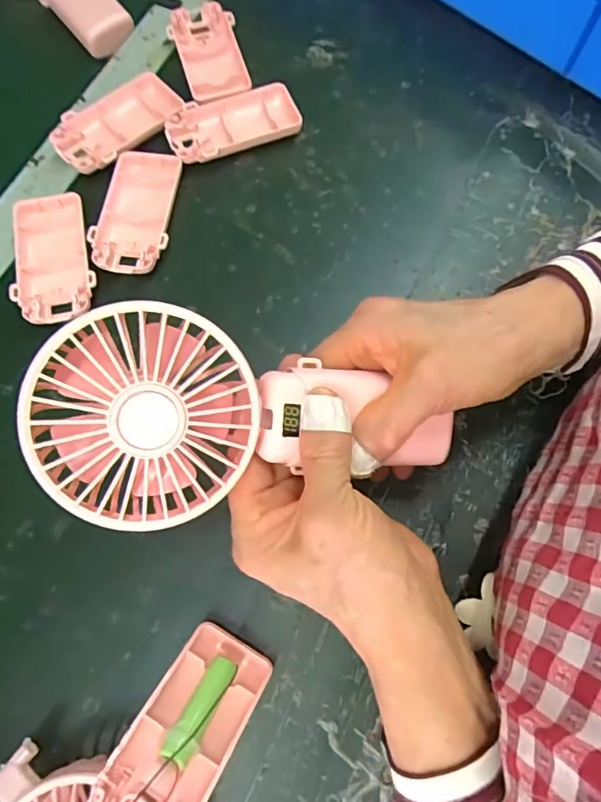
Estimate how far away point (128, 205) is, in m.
0.35
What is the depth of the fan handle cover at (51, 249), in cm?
34.8
